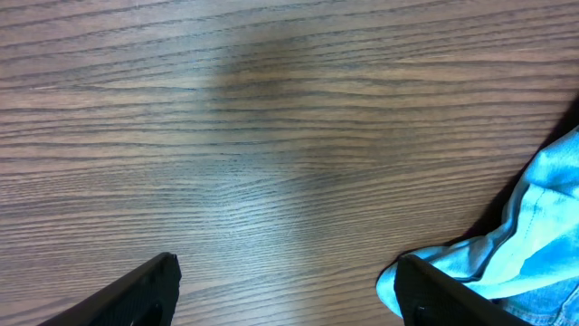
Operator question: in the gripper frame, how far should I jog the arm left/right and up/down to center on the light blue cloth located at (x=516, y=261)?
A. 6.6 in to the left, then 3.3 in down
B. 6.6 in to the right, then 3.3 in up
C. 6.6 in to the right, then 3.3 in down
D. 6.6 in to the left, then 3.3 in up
C
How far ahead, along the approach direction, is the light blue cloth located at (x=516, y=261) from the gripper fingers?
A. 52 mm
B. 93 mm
B
